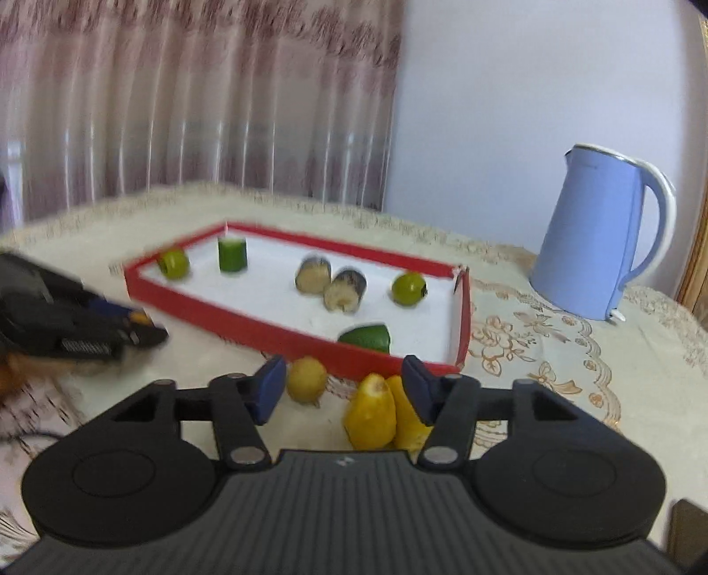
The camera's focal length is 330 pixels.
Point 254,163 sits 1107 mm from the camera.
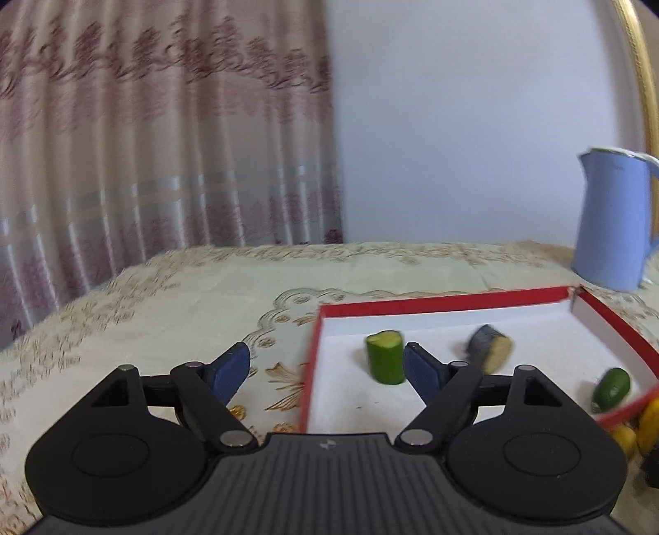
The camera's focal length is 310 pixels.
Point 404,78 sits 1019 mm from the camera.
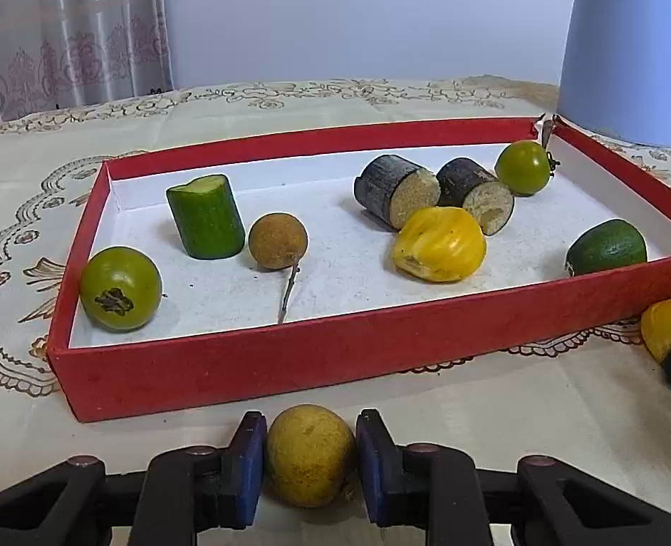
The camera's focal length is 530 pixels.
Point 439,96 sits 566 mm from the camera.
